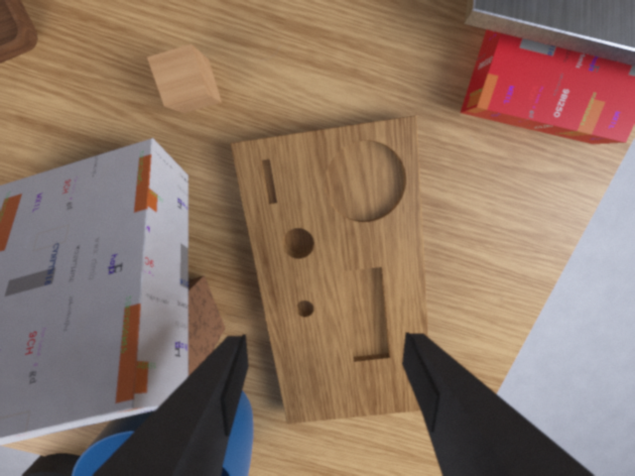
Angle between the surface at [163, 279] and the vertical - 0°
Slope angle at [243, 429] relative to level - 85°
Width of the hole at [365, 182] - 5 cm
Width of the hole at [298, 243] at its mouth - 2 cm
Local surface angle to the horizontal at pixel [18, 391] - 41°
